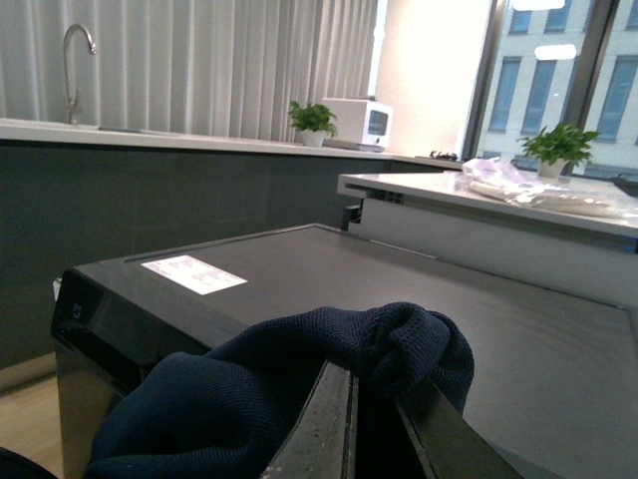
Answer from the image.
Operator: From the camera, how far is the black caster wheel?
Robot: I can't see the black caster wheel here.
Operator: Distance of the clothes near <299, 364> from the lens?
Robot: 96 millimeters
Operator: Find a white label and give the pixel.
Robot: <194, 272>
